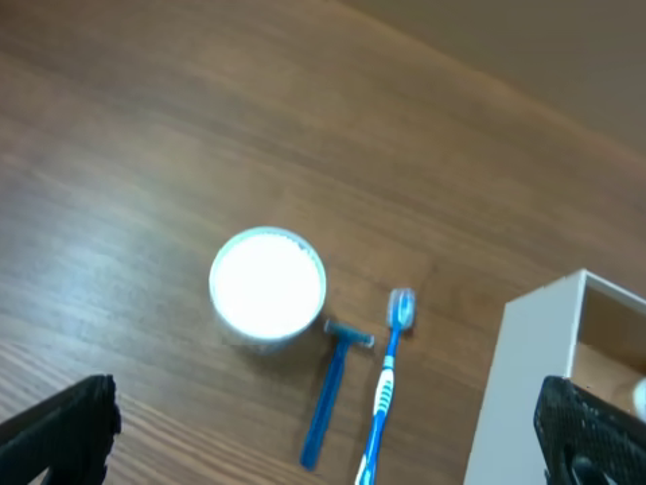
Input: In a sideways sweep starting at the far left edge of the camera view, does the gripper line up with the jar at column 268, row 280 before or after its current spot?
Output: before
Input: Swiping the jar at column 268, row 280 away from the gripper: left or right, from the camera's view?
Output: left
